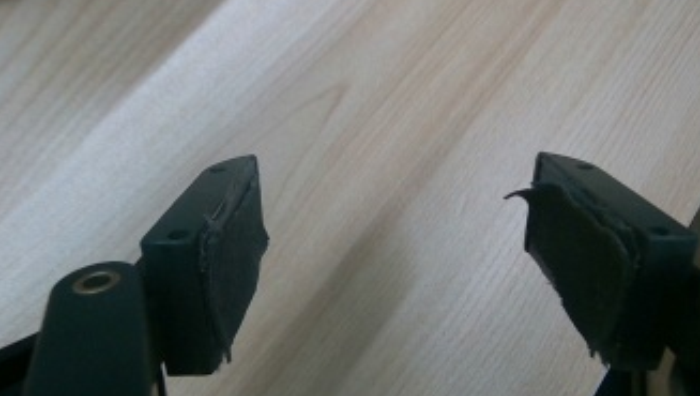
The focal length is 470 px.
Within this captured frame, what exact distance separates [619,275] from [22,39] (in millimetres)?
175

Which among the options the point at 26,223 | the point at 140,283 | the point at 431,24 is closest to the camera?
the point at 140,283

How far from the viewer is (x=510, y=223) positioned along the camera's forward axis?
0.152m

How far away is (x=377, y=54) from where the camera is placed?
6.26 inches

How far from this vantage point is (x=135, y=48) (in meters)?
0.151

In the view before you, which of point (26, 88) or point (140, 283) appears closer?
point (140, 283)

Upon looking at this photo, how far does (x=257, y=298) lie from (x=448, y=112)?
0.087 meters

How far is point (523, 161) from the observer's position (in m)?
0.157

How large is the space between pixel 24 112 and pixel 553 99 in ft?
0.566

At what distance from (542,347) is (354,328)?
60 millimetres

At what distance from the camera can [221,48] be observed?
154mm

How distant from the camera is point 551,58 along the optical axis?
16.6 centimetres

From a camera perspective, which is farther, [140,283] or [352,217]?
[352,217]

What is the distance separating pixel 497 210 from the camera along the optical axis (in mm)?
152

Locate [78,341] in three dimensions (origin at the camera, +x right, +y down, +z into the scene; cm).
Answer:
(-3.5, 1.9, 6.2)

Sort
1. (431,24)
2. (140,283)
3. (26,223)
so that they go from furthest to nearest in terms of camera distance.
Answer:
1. (431,24)
2. (26,223)
3. (140,283)

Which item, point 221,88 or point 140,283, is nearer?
point 140,283

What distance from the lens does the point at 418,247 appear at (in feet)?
0.483

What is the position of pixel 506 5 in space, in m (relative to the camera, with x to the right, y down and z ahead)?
(0.058, -0.071, 0.169)

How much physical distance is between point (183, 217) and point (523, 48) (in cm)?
13.7

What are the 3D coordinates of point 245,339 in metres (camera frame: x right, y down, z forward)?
(-0.030, 0.041, 0.136)

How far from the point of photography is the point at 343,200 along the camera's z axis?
0.484 feet

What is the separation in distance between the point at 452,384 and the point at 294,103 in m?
0.101
